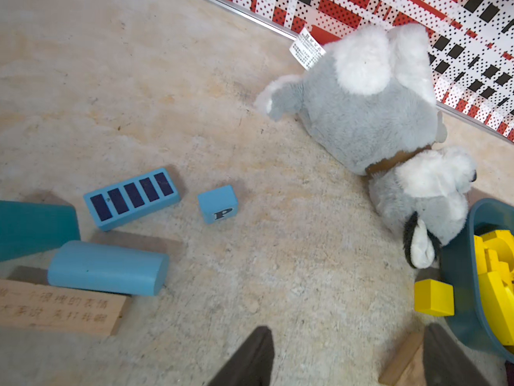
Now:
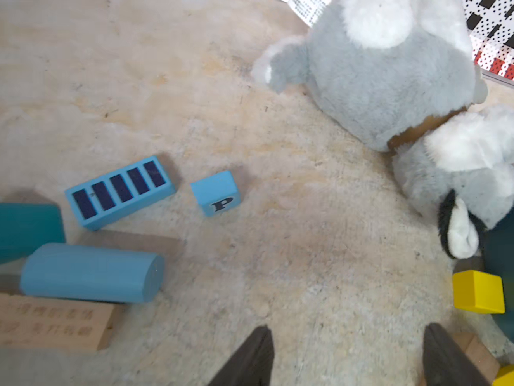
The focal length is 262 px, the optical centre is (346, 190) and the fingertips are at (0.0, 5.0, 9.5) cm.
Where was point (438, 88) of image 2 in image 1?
[408, 130]
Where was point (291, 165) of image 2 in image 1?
[281, 182]
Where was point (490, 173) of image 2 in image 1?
[445, 200]
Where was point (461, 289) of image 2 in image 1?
[421, 295]
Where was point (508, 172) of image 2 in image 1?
[459, 200]
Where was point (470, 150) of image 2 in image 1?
[430, 181]
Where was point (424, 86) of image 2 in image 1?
[396, 128]
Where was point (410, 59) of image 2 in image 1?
[386, 105]
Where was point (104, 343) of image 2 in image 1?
[115, 329]
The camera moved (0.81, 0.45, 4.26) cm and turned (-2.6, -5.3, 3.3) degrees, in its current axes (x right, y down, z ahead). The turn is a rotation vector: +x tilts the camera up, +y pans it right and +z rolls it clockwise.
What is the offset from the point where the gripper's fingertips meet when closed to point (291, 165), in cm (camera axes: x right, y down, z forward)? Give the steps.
Match in image 1: (281, 182)
Lens distortion: small, but non-square pixels can throw off triangulation
Estimated depth ≈ 25.2 cm
Right of the camera ≈ -5.4 cm
Down from the camera ≈ -2.2 cm
From the fingertips = (right, down, depth) - fingertips = (-5.4, -2.2, 25.2) - (0.0, 5.0, 9.5) = (-5.4, -7.2, 15.7) cm
Between the fingers? no
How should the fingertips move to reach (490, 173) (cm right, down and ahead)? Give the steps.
Match in image 1: (445, 200)
Lens distortion: small
Corrected for the turn = (445, 200) rotated by (2.6, 5.3, -3.3) degrees = (474, 182)
Shift in x = 474 - 490 = -16 px
Pixels from centre = 474 - 346 = 128 px
Depth = (focal length · move right - pixels from centre · move ahead) / shift = (262 · 0.81 - 128 · 4.26) / (-16) = (212.22 - 545.28) / (-16) = -333.06 / (-16) = 20.8 cm
Right of the camera ≈ 11.4 cm
Down from the camera ≈ -1.2 cm
From the fingertips = (right, down, depth) - fingertips = (11.4, -1.2, 20.8) - (0.0, 5.0, 9.5) = (11.4, -6.2, 11.3) cm
Between the fingers? no
